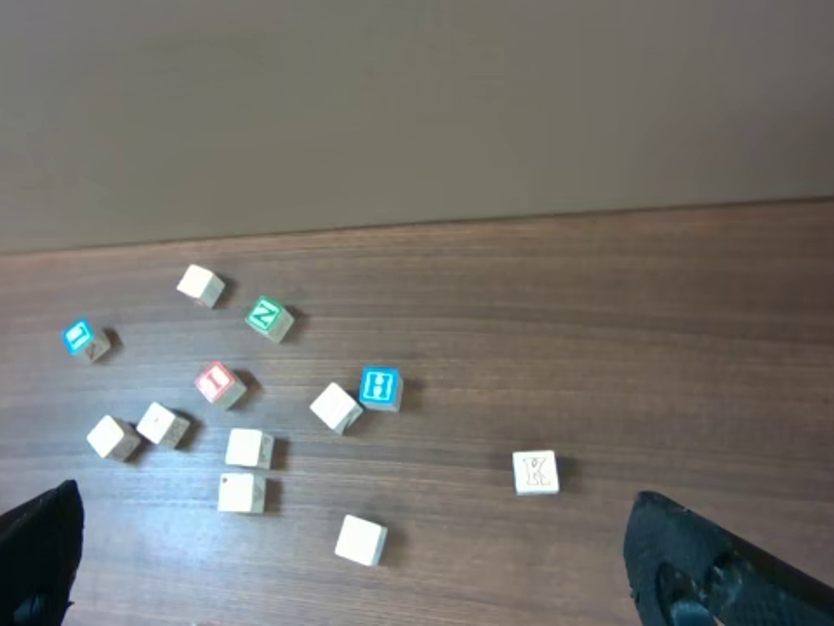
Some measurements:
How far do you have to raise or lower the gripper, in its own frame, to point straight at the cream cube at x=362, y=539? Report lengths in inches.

You'd move 10.5 in down.

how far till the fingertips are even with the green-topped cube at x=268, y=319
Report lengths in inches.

Still 15.9 in.

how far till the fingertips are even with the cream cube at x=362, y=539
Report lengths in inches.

Still 9.8 in.

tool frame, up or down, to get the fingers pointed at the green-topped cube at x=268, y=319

Move the gripper down.

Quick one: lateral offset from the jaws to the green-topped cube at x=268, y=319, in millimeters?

83 mm to the left or so.

